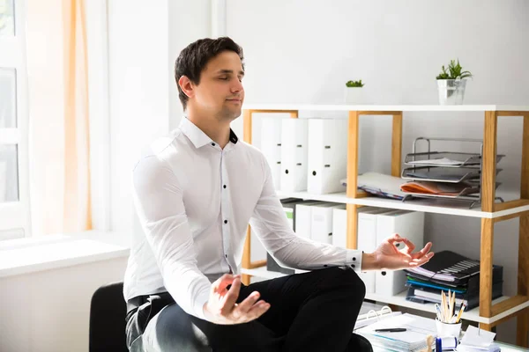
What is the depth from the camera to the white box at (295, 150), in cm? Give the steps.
Edge pixels: (294, 118), (293, 192)
Physical size across the line of sight ≈ 29.6 cm
Size in pixels = √((294 - 293)² + (192 - 118)²) = 74 px
Focal length ≈ 670 px
Depth = focal length · physical size / size in pixels = 670 · 29.6 / 74 = 268.0 cm
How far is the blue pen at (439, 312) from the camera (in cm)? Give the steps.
Edge pixels: (437, 303), (440, 320)
Physical size across the line of sight ≈ 4.8 cm
Size in pixels = √((440 - 437)² + (320 - 303)²) = 17 px
Depth = focal length · physical size / size in pixels = 670 · 4.8 / 17 = 189.2 cm
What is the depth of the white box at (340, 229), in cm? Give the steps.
Edge pixels: (340, 206), (339, 246)
Physical size across the line of sight ≈ 15.5 cm
Size in pixels = √((340 - 339)² + (246 - 206)²) = 40 px
Depth = focal length · physical size / size in pixels = 670 · 15.5 / 40 = 259.6 cm
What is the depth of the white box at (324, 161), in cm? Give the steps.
Edge pixels: (328, 118), (327, 193)
Physical size across the line of sight ≈ 29.4 cm
Size in pixels = √((328 - 327)² + (193 - 118)²) = 75 px
Depth = focal length · physical size / size in pixels = 670 · 29.4 / 75 = 262.6 cm
